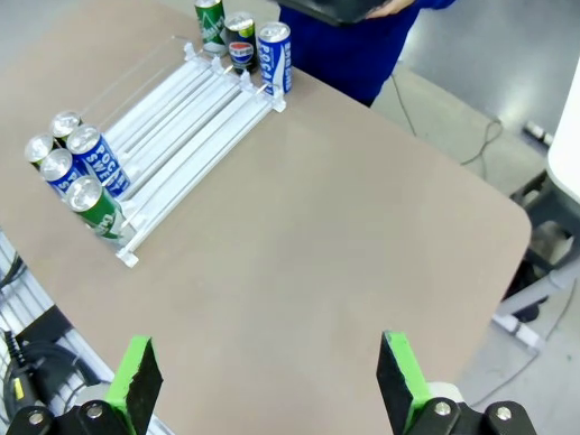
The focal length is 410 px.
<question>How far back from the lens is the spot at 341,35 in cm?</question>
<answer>80.7 cm</answer>
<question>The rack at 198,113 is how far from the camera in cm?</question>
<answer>69.5 cm</answer>
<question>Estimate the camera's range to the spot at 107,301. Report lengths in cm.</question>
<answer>56.3 cm</answer>
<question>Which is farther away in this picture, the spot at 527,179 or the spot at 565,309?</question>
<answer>The spot at 527,179</answer>
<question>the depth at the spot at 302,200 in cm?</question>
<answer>62.5 cm</answer>
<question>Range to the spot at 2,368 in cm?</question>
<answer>64.5 cm</answer>
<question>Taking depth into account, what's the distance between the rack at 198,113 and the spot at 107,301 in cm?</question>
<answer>35.5 cm</answer>
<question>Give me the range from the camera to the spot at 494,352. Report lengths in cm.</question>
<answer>138.3 cm</answer>
